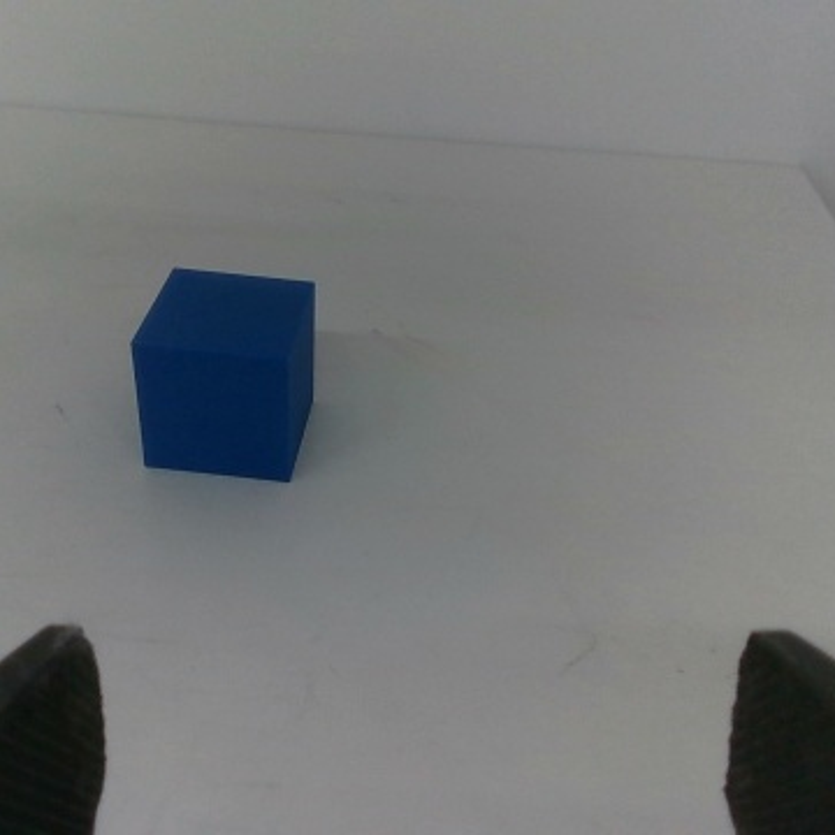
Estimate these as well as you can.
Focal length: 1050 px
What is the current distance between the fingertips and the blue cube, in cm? ~23.3 cm
